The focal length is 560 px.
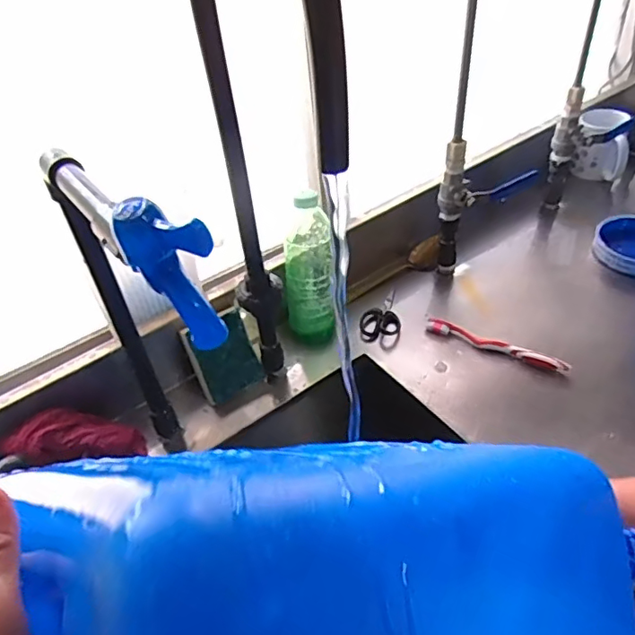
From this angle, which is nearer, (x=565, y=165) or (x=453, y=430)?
(x=453, y=430)

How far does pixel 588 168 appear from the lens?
958 millimetres

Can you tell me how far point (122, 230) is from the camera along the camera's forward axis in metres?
0.284

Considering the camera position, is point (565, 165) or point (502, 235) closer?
point (565, 165)

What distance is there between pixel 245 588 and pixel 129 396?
52.7 centimetres

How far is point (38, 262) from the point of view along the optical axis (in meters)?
0.712

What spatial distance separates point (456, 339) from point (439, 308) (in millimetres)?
88

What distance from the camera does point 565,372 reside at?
0.677 meters

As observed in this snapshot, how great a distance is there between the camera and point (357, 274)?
0.854 meters

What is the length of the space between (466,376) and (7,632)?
0.580 metres

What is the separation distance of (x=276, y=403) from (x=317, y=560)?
1.654 feet

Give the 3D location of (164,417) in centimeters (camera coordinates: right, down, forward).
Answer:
(-17.5, 11.4, 63.8)

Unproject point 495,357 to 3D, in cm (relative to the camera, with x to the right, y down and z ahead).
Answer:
(22.7, 5.1, 71.1)

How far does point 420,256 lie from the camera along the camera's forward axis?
82.5 centimetres

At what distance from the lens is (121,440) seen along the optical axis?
0.636m

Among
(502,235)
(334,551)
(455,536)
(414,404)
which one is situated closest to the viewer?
(334,551)

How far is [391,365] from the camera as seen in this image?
0.719m

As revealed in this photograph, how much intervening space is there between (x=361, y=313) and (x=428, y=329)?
96mm

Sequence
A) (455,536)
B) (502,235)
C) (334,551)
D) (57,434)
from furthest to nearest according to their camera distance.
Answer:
(502,235), (57,434), (455,536), (334,551)

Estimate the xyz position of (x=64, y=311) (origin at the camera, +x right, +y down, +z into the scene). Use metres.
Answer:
(-0.341, -0.008, 0.749)

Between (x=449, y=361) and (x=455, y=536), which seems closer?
(x=455, y=536)

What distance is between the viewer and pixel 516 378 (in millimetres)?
687

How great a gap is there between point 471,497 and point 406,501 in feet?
0.149
